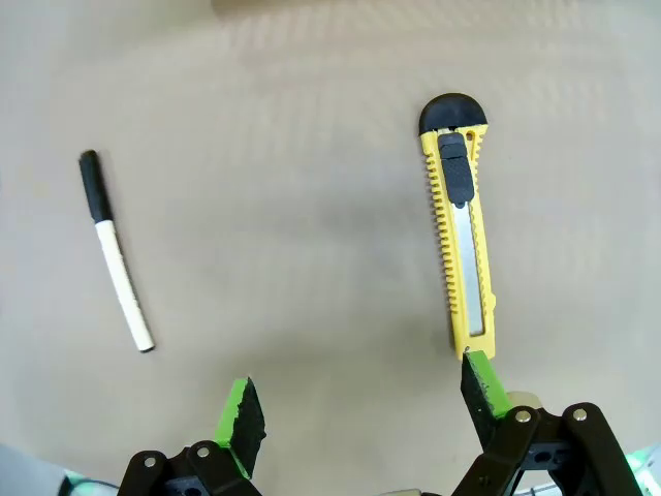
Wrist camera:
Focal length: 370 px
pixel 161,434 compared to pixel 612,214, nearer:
pixel 612,214
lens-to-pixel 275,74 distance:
0.195 m
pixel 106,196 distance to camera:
0.212 m
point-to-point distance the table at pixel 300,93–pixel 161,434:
0.245 m
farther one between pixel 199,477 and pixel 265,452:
pixel 265,452
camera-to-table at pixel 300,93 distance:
0.194 m
